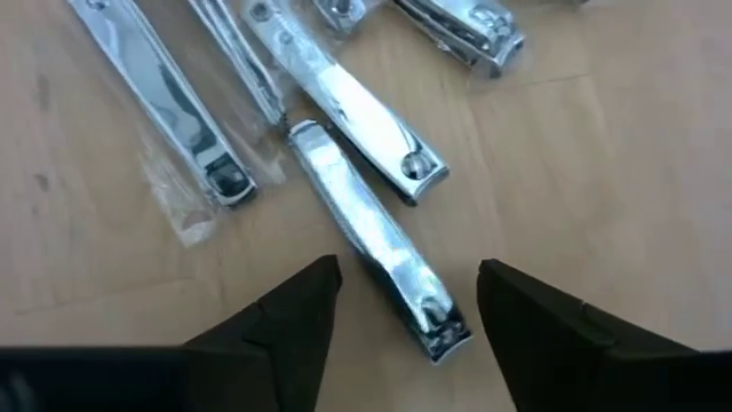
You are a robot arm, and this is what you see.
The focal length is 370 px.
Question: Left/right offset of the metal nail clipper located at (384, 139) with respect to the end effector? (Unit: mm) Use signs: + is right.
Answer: -6

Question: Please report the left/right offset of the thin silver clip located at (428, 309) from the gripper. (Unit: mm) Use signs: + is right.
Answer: 5

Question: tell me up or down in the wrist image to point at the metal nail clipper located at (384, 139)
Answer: up

